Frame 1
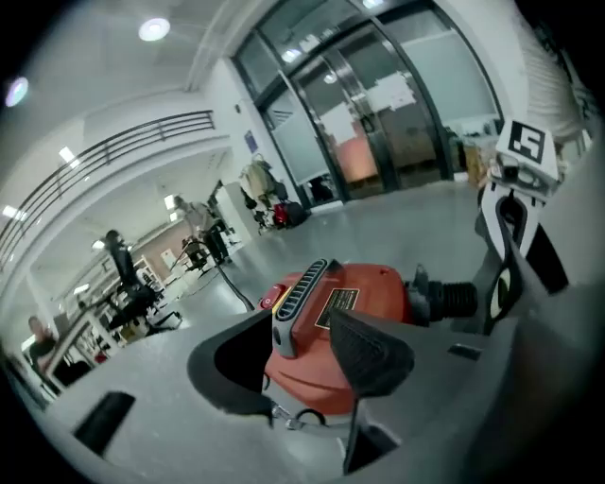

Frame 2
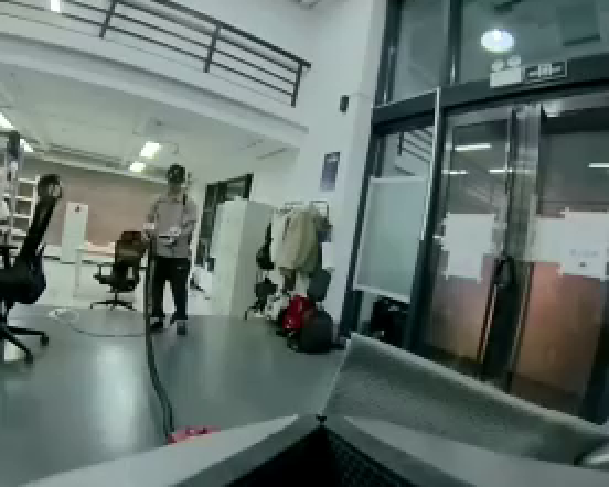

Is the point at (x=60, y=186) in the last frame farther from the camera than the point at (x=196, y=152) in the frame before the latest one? No
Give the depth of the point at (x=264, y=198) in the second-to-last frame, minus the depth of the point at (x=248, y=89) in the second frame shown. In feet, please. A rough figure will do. -4
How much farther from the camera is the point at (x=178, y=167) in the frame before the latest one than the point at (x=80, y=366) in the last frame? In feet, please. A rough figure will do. 2
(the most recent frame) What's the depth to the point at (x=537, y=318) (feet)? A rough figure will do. 7
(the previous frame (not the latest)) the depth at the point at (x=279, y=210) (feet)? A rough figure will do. 9
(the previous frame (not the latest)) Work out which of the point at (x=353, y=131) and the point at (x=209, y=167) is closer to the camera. point at (x=353, y=131)
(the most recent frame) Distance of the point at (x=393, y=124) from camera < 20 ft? Yes
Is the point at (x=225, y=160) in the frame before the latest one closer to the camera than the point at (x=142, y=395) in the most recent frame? No
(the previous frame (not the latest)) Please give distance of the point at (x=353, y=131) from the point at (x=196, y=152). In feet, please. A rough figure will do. 11
